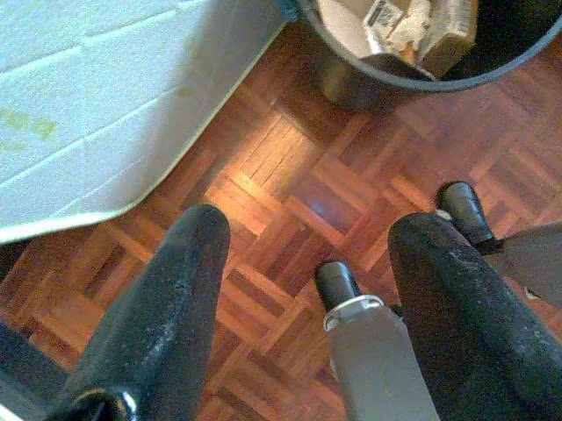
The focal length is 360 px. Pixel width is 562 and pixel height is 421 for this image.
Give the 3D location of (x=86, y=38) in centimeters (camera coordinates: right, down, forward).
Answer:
(-16.3, -14.6, 29.8)

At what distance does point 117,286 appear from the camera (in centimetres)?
70.3

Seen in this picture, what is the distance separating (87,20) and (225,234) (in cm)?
28.1

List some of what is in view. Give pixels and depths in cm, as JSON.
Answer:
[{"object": "bin", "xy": [413, 53], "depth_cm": 49.3}]

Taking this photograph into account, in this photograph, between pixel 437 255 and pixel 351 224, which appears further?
pixel 351 224

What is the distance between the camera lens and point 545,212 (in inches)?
26.69

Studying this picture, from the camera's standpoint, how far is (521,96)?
25.72 inches

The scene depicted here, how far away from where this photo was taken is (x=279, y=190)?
68.3 centimetres

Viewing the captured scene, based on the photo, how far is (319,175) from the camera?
2.227 ft

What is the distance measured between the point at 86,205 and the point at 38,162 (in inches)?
6.73

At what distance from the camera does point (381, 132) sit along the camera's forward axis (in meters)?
0.67

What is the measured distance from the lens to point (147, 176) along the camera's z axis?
63.5 centimetres

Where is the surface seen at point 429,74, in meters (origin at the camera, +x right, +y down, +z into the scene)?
(0.189, -0.176, 0.453)

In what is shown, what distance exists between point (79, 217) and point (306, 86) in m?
0.44

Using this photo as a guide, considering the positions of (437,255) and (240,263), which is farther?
(240,263)

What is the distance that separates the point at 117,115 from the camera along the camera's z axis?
1.398 feet

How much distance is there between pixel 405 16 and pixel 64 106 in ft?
1.46

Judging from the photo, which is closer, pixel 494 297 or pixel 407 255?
pixel 494 297
